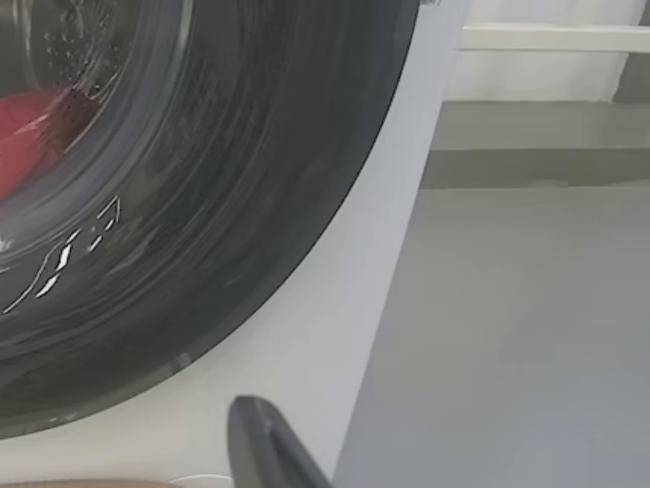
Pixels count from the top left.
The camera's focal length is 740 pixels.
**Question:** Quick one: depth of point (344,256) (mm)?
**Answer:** It's 482 mm away.

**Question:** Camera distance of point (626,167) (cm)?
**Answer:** That's 159.0 cm.

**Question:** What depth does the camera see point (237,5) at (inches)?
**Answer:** It's about 13.9 in away.

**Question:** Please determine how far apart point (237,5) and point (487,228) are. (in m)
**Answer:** Somewhere around 1.047 m.

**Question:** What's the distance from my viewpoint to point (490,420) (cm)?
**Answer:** It's about 90.1 cm away.

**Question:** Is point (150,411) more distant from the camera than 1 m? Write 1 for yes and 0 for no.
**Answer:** 0

